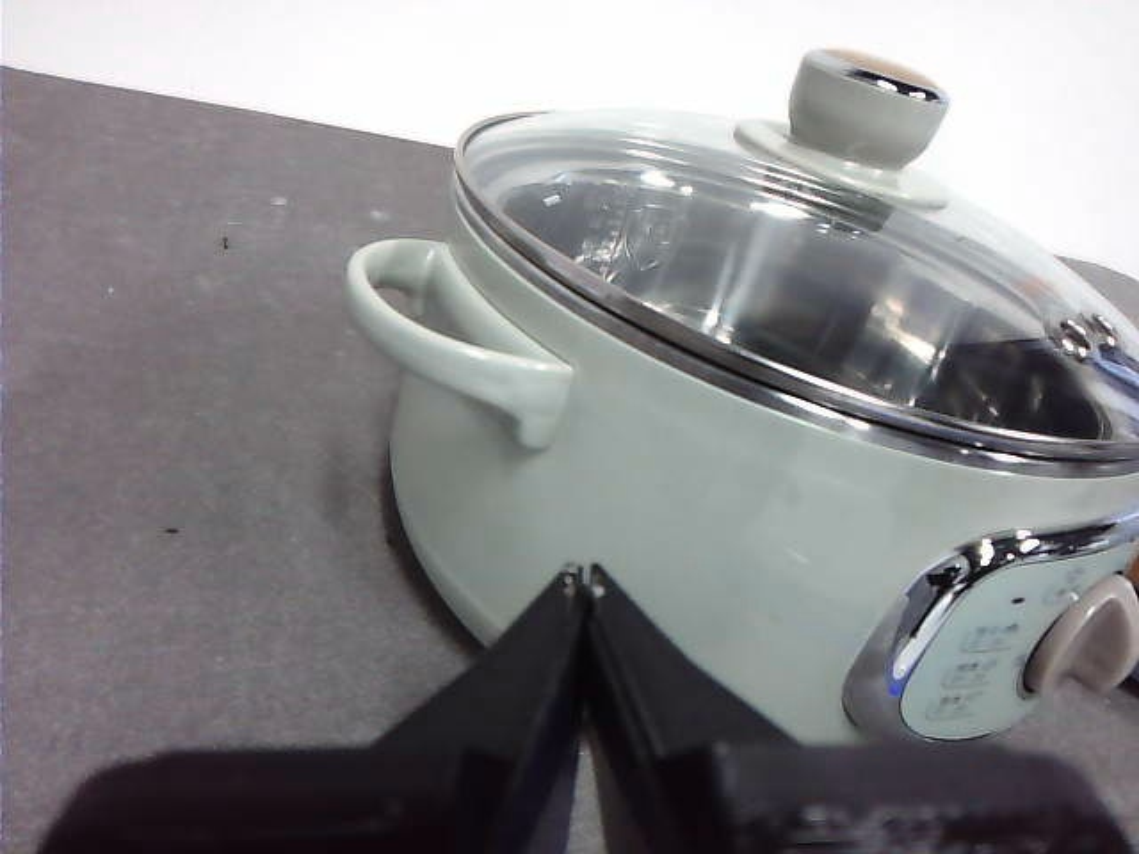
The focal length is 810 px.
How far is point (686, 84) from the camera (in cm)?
75.7
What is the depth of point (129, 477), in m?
0.29
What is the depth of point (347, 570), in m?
0.28
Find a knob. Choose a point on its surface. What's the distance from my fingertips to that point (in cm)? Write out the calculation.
Where the fingertips would meet: at (582, 591), depth ≈ 13.3 cm
Knob: at (867, 111), depth ≈ 23.8 cm
Ahead = object depth - fingertip depth = 23.8 - 13.3 = 10.5 cm
Right of the fingertips ≈ 8.3 cm
Down from the fingertips ≈ -12.0 cm
Distance = sqrt(ahead^2 + right^2 + down^2) = sqrt(10.5^2 + 8.3^2 + (-12.0)^2) = 18.0 cm
